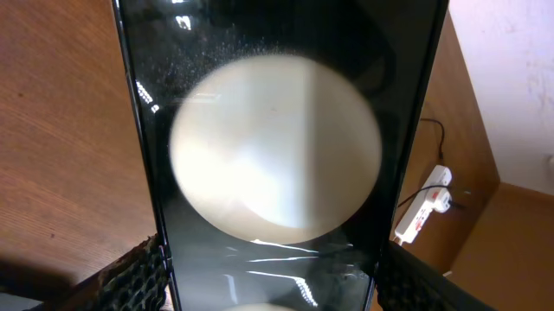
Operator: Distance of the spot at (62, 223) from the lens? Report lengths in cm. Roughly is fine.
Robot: roughly 30 cm
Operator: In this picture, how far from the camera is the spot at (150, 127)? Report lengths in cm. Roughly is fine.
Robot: roughly 8 cm
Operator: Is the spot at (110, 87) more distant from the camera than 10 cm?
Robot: yes
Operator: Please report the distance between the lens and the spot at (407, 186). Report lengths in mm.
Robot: roughly 651 mm
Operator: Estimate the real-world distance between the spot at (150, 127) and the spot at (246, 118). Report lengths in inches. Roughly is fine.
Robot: roughly 1 in
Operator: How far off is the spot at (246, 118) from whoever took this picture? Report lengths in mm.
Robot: roughly 77 mm
